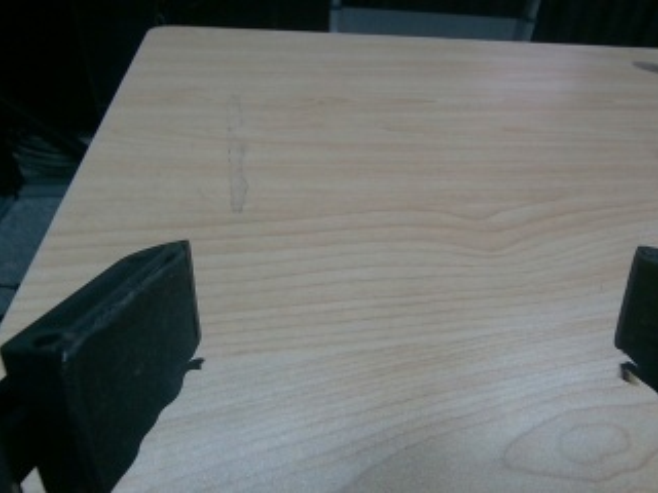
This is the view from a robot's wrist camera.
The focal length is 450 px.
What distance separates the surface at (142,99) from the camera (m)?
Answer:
Around 0.322 m.
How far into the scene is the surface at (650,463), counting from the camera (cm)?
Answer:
Roughly 12.9 cm from the viewpoint.
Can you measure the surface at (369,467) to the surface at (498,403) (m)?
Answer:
About 0.049 m, straight-line.
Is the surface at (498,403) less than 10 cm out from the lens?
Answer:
nope
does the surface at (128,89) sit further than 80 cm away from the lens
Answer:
nope
